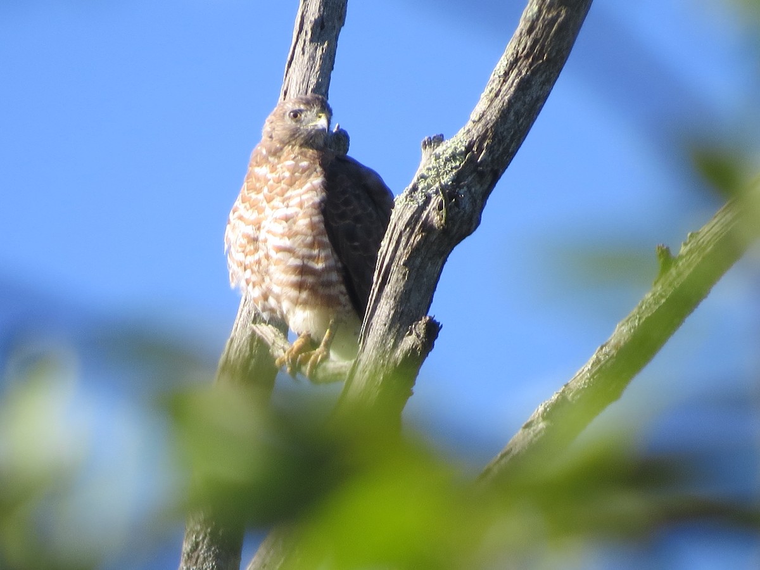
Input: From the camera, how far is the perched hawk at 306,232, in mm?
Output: 1403 millimetres.
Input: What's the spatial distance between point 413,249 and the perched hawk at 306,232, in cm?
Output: 40.3 centimetres.
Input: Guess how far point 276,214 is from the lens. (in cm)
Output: 142.7 centimetres.
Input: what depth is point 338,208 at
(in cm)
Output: 140.4 centimetres.
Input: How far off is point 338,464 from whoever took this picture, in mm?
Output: 633 millimetres.
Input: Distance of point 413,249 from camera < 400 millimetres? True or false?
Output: False.
